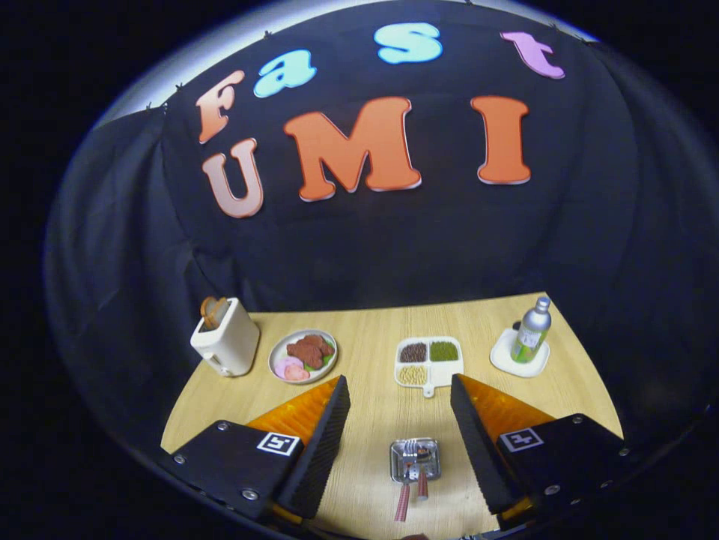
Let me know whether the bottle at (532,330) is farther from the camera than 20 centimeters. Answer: Yes
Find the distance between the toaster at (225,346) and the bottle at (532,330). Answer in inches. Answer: 27.0 inches
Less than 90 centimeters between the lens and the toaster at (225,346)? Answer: Yes
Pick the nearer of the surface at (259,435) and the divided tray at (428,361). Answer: The surface at (259,435)
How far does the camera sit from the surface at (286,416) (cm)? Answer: 9.3 centimeters
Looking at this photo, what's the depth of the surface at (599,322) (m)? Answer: 0.519 meters
